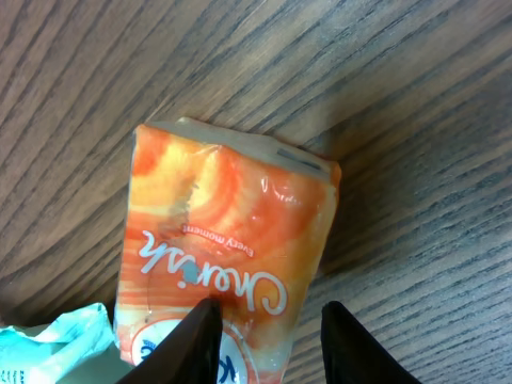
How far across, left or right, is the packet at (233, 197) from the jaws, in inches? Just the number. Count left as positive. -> 0.4
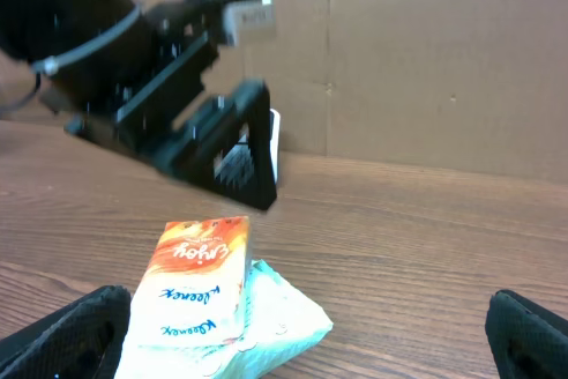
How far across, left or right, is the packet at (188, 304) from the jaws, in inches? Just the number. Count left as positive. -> 2.3
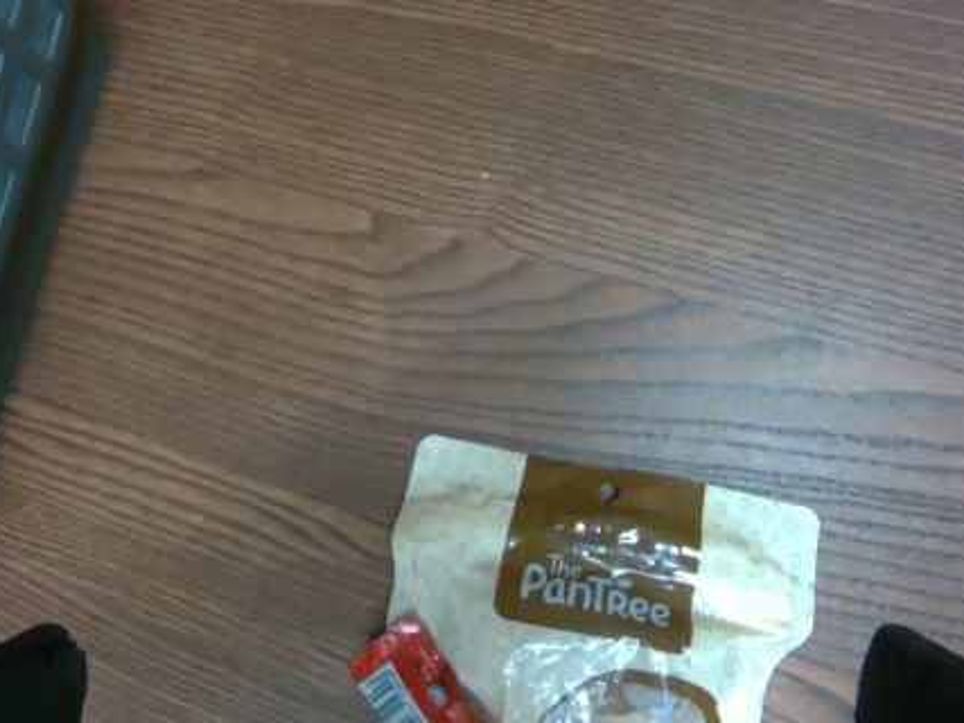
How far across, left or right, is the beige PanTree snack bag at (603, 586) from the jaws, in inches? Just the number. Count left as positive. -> -2.2
